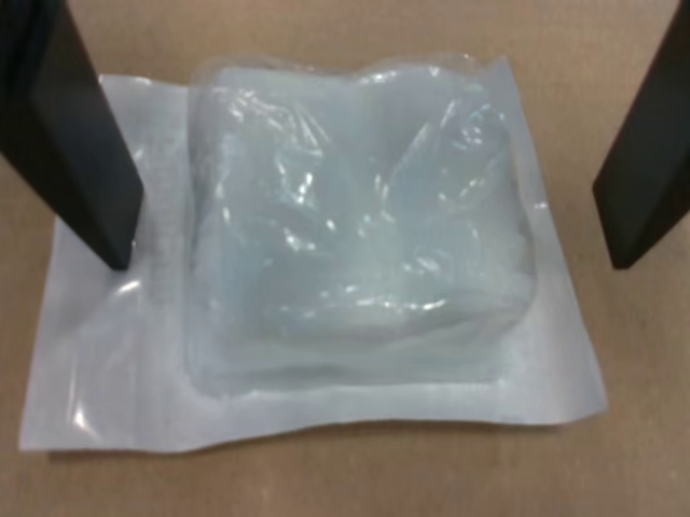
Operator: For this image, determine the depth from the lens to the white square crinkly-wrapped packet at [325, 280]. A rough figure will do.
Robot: roughly 0.10 meters
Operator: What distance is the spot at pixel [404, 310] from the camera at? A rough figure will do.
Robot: roughly 0.10 meters
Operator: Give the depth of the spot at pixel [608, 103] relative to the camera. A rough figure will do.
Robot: roughly 0.15 meters
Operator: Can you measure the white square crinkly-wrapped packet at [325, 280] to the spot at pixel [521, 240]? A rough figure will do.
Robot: roughly 0.03 meters
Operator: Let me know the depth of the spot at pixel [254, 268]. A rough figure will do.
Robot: roughly 0.10 meters
